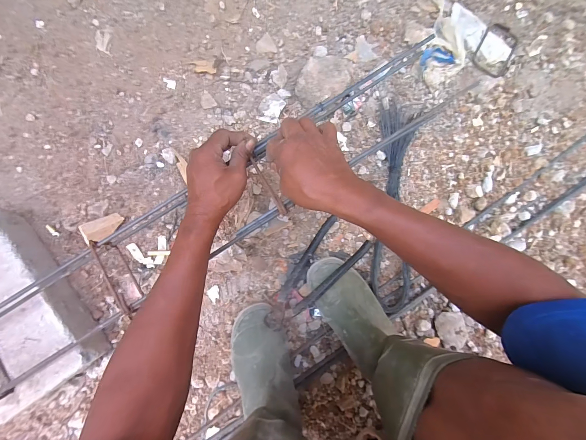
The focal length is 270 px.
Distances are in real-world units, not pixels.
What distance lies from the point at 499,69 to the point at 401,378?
656mm

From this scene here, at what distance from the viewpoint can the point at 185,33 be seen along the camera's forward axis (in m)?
0.563

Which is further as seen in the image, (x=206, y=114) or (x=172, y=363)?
(x=206, y=114)

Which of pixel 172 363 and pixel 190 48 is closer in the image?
pixel 172 363

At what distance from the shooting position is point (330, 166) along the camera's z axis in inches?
11.84

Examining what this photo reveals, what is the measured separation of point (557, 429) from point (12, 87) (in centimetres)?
85.0

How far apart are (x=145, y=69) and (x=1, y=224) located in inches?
15.02

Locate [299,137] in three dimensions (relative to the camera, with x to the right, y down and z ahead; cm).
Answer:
(0.7, -9.5, 31.5)

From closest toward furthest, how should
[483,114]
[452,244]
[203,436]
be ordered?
1. [452,244]
2. [203,436]
3. [483,114]

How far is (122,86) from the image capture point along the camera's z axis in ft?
1.810

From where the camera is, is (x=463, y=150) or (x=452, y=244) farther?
(x=463, y=150)

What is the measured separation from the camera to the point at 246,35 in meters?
0.571

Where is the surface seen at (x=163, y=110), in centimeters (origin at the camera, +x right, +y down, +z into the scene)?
(-26.3, -22.3, 55.5)

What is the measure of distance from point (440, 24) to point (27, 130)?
85.6cm

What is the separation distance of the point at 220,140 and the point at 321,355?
1.473 ft

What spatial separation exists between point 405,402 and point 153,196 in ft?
1.739

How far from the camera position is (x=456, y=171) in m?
0.577

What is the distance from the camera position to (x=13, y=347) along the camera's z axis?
439mm

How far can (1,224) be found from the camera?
466 mm

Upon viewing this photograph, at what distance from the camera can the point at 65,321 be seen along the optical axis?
459 mm

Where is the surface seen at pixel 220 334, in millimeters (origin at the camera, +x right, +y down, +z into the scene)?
(-144, 227, 543)

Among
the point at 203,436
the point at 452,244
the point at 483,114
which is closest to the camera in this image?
the point at 452,244

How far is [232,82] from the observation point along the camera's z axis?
0.563 m
